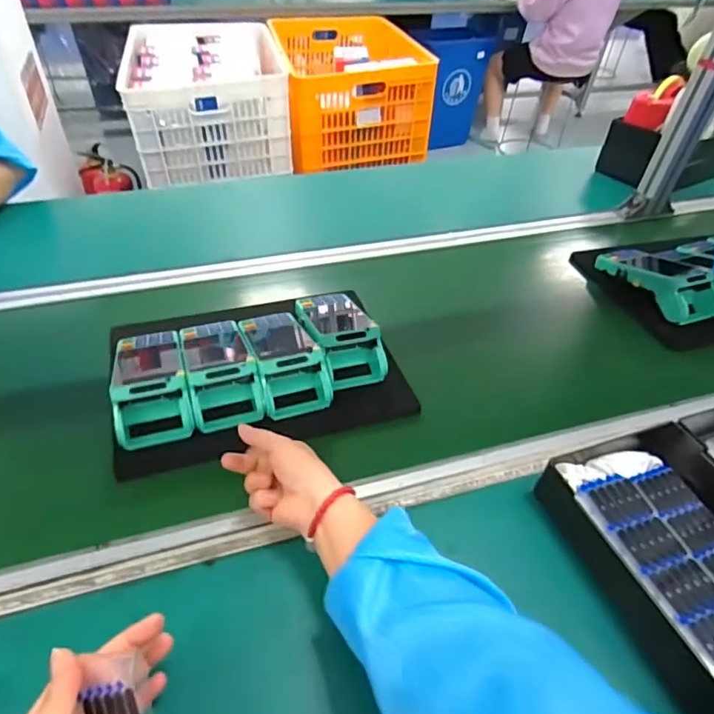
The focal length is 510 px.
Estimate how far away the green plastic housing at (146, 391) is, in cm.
56.6
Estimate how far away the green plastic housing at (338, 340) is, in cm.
64.3
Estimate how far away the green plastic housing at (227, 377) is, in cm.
58.6
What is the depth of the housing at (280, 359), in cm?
60.4
